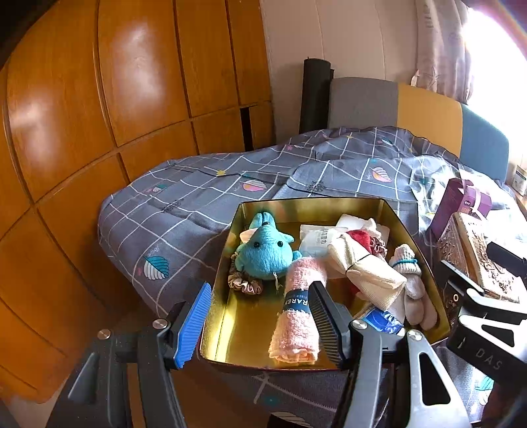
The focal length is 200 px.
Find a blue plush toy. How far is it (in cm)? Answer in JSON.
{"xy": [267, 254], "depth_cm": 25.7}
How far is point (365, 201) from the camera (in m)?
0.343
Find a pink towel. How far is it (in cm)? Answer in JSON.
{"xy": [295, 336], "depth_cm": 17.5}
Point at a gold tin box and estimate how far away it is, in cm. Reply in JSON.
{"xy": [240, 321], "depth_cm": 24.5}
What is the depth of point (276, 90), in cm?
125.2
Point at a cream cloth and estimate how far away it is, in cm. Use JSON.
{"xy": [379, 281], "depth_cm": 19.0}
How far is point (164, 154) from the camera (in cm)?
79.1
